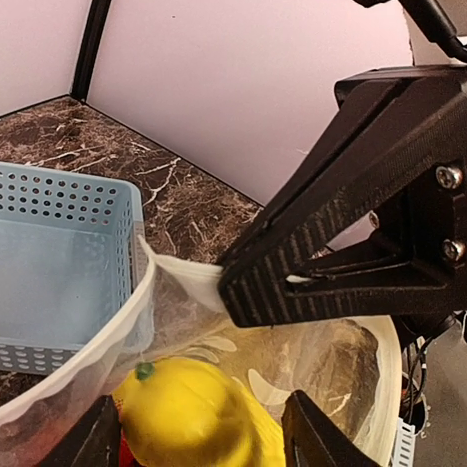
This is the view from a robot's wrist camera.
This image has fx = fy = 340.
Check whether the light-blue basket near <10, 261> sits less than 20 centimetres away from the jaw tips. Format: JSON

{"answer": false}

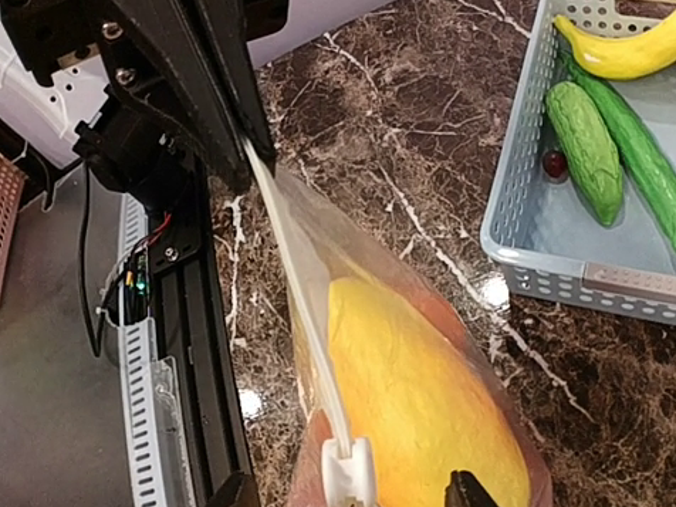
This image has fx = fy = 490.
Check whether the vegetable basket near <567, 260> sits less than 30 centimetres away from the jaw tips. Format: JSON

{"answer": true}

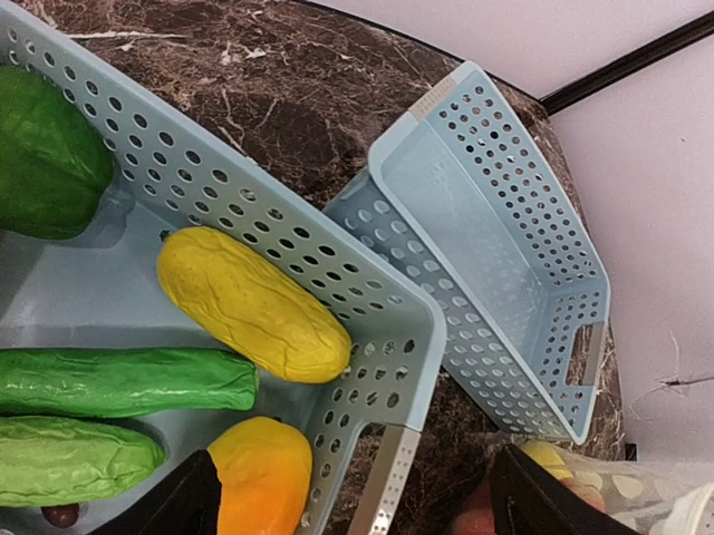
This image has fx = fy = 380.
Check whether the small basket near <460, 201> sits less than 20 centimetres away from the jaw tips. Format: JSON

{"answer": false}

